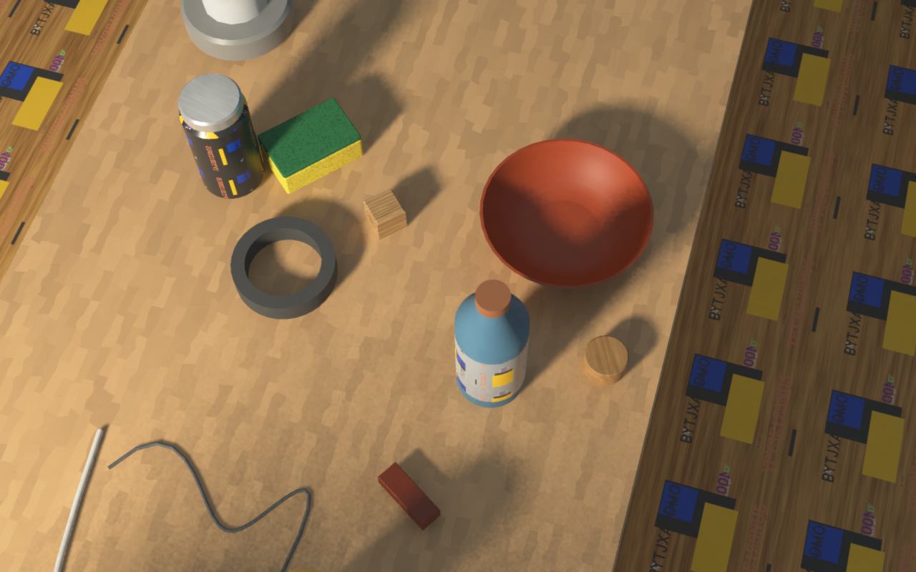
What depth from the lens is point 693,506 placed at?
1758mm

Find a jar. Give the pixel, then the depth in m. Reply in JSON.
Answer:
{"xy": [221, 135], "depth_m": 1.182}

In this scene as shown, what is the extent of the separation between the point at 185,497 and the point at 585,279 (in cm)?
43.1

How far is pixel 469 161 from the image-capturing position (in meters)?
1.305

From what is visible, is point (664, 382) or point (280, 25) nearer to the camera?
point (280, 25)

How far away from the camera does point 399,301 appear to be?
123.1cm

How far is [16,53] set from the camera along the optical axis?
2.134 m

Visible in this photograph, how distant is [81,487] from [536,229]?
503 millimetres

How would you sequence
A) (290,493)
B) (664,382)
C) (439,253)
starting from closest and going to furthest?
(290,493), (439,253), (664,382)

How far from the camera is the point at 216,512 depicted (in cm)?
113.6

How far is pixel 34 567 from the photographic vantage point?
1.114 metres

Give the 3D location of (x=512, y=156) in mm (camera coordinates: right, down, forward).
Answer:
(55, -130, 1253)

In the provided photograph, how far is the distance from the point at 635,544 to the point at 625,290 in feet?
2.032

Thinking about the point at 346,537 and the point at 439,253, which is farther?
the point at 439,253

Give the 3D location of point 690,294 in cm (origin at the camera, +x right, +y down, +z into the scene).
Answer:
(35.6, 1.3, 191.0)

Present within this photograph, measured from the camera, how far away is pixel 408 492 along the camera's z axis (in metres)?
1.124

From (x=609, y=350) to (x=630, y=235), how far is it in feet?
0.425

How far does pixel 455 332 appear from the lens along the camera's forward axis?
3.569ft
